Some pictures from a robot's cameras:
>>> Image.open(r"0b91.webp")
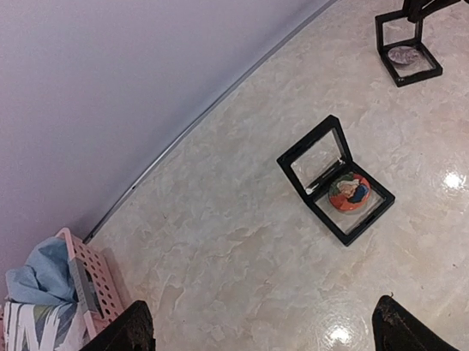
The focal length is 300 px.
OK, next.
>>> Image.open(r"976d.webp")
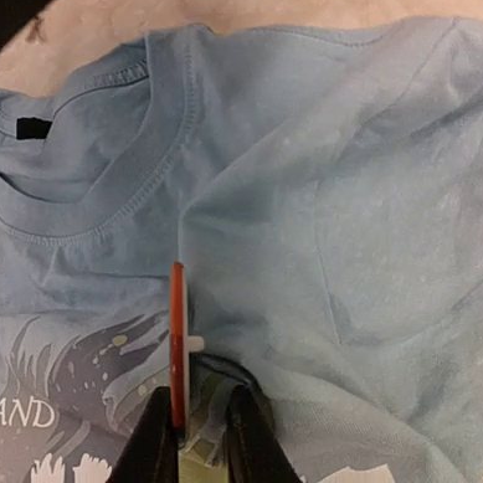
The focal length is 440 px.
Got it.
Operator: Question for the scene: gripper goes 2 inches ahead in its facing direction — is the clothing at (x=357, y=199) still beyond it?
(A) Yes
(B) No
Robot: (A)
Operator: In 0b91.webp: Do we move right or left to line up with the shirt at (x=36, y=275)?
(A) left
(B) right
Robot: (A)
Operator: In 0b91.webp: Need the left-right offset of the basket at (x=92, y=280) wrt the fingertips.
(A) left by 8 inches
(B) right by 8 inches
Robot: (A)
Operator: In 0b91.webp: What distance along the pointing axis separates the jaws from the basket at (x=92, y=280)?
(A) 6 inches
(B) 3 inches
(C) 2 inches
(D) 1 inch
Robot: (A)
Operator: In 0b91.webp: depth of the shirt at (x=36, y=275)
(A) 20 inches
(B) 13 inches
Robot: (B)
